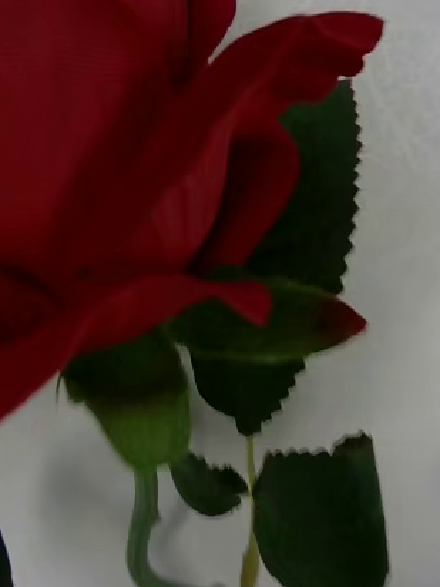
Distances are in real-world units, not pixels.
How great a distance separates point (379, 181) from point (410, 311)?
1.39 inches

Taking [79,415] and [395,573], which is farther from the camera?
[395,573]

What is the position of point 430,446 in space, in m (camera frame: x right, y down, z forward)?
(0.060, 0.044, 0.157)

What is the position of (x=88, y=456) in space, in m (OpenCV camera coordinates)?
(-0.032, 0.040, 0.141)

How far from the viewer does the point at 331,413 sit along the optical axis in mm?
147

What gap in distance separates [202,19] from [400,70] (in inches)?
1.75

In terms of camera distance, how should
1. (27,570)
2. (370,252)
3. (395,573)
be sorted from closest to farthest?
(370,252)
(27,570)
(395,573)

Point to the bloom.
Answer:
(53, 137)

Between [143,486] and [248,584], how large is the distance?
51 millimetres

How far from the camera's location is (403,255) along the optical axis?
131mm

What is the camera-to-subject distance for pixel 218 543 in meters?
0.159

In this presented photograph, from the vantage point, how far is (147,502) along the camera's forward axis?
14.8 centimetres

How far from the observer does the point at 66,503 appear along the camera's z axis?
146 millimetres

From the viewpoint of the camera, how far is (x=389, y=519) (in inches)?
6.52

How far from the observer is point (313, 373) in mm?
141

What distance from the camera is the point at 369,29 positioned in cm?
10.7

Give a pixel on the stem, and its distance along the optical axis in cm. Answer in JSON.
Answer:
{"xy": [141, 550], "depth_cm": 15.5}
